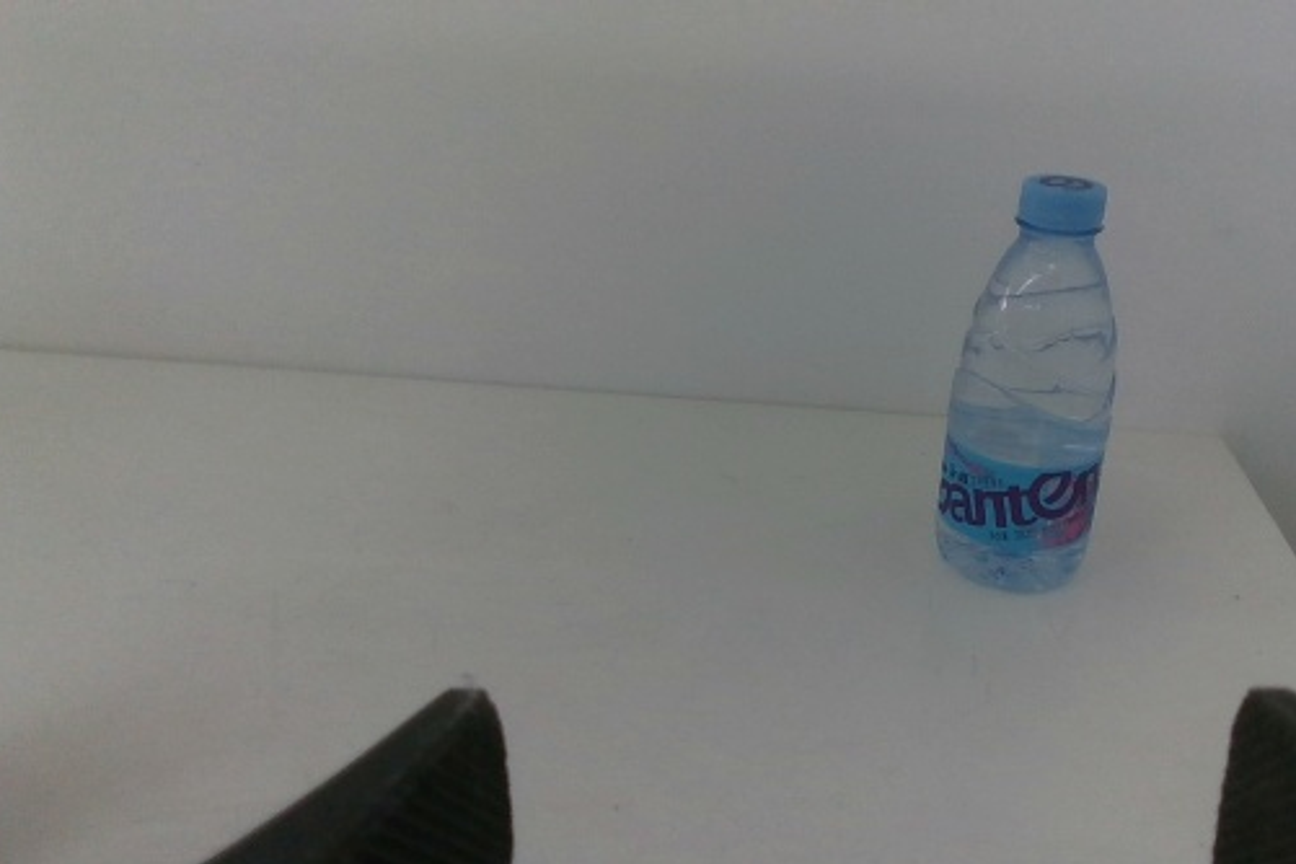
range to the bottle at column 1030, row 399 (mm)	448
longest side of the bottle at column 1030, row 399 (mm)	167
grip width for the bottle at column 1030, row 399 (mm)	61
